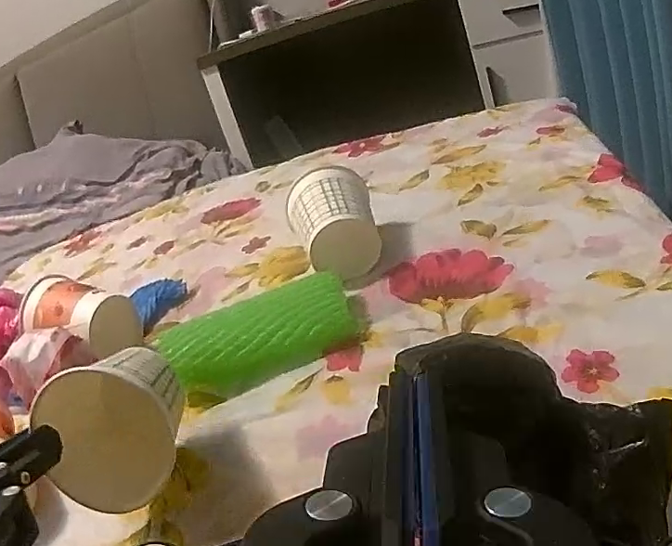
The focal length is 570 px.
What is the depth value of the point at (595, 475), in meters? 0.115
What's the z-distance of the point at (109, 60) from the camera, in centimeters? 182.0
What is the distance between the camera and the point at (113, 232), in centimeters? 76.2
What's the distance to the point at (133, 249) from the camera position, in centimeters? 65.3
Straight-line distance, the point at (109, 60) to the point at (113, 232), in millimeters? 1355
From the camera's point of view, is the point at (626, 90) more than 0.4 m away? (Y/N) Y
